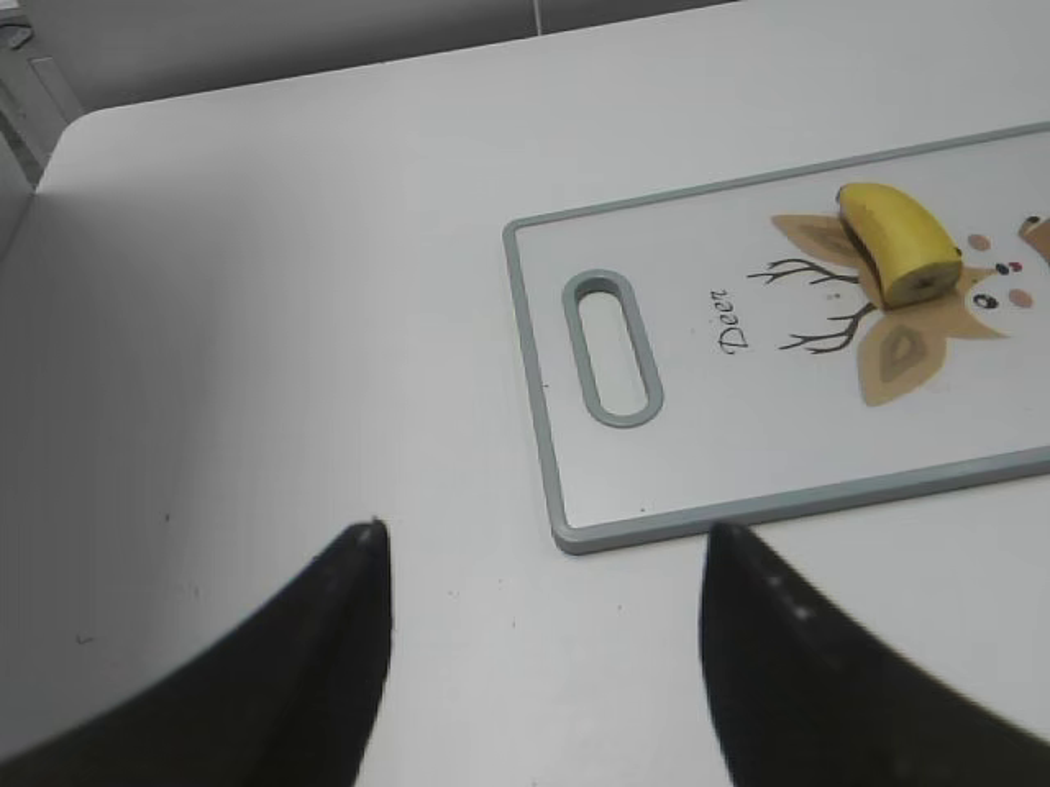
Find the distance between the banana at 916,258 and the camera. about 39.3 centimeters
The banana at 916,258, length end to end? about 6.9 centimeters
